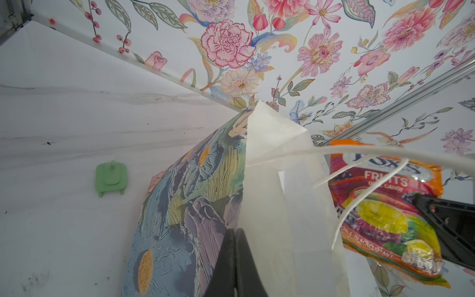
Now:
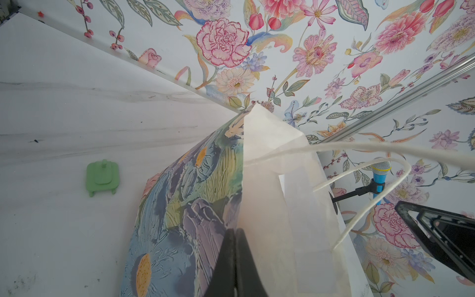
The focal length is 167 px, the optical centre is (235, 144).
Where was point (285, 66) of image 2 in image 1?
[290, 65]
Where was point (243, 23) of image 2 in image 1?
[247, 24]
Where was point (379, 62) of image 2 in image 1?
[387, 60]
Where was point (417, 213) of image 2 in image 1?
moved
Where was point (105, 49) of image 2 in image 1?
[113, 53]
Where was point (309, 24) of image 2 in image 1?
[313, 23]
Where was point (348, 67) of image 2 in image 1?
[354, 65]
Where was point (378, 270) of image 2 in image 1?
[388, 273]
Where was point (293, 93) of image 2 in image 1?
[298, 93]
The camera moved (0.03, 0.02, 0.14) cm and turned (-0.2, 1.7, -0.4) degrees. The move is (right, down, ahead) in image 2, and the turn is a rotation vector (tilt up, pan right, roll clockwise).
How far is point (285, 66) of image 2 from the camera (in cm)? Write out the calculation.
Same point in image 1: (290, 65)
Lens distortion: small, but non-square pixels can throw off triangulation
Depth by eye ≈ 57.3 cm
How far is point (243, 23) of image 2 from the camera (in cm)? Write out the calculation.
Same point in image 1: (247, 24)
Lens distortion: small, but non-square pixels can throw off triangulation
Depth by eye ≈ 45.5 cm
